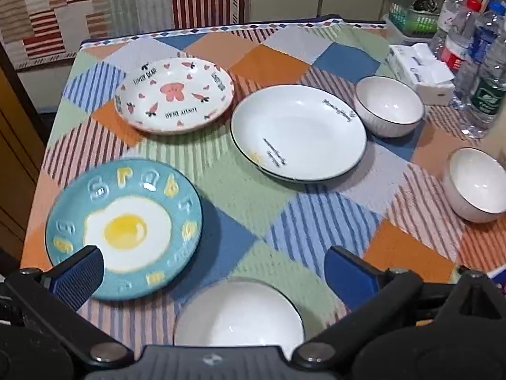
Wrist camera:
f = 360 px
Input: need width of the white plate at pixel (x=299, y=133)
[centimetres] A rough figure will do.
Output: 20 cm
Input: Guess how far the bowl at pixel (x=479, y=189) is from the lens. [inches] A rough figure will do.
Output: 17 in
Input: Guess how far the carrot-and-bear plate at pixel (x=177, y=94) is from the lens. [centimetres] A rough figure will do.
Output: 60 cm
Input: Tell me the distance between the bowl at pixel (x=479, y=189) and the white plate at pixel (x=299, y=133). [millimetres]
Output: 298 mm
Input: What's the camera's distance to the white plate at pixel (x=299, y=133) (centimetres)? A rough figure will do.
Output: 53 cm
